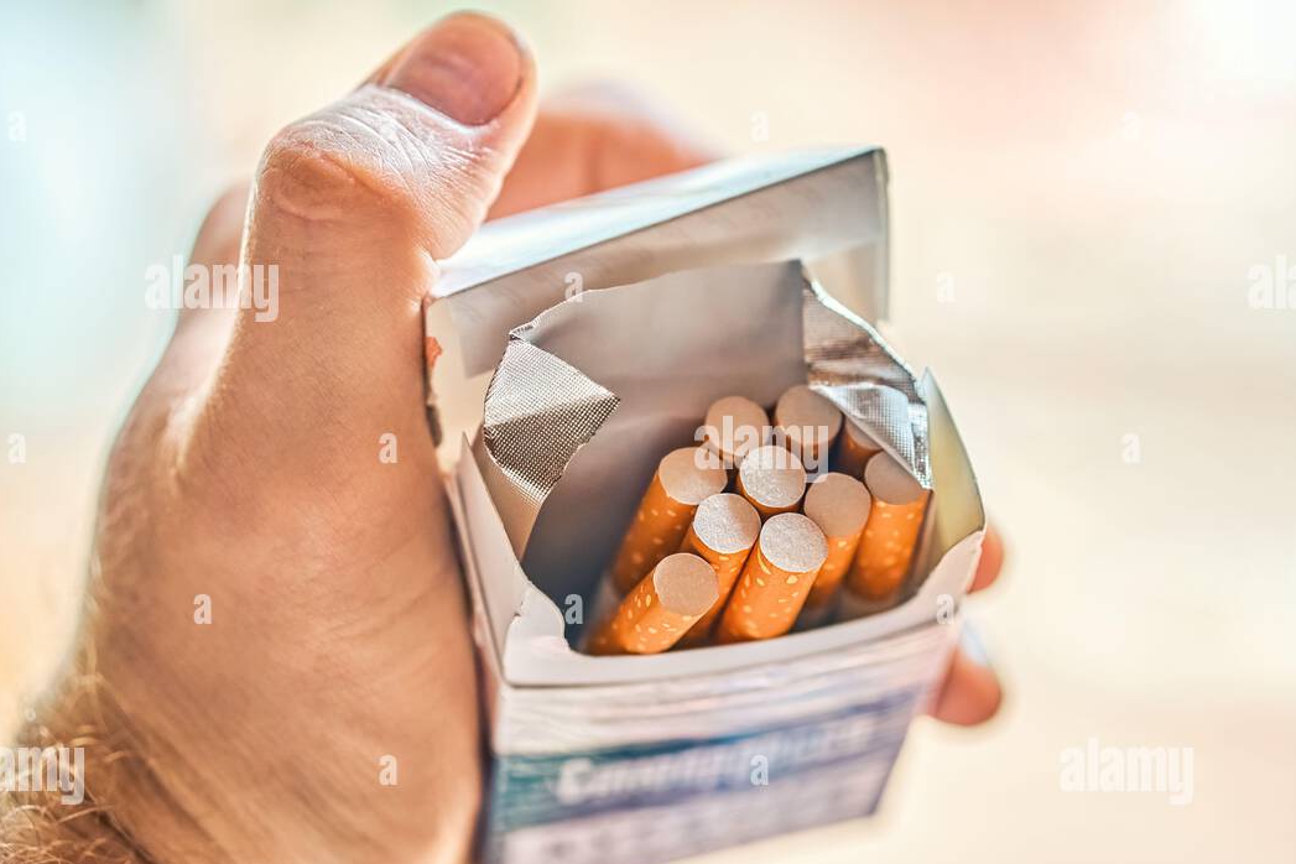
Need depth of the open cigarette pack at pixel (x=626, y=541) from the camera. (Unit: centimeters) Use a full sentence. The estimated depth of the open cigarette pack at pixel (x=626, y=541) from the camera is 18cm.
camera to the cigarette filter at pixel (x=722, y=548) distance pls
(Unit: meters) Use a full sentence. The cigarette filter at pixel (x=722, y=548) is at a depth of 0.16m.
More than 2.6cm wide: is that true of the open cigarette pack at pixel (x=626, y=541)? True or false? true
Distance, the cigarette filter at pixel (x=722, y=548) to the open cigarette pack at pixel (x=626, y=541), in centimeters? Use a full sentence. The vector from the cigarette filter at pixel (x=722, y=548) to the open cigarette pack at pixel (x=626, y=541) has a length of 2cm.
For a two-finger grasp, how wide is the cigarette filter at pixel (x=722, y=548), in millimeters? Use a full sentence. The physical width of the cigarette filter at pixel (x=722, y=548) comes out to 8mm.
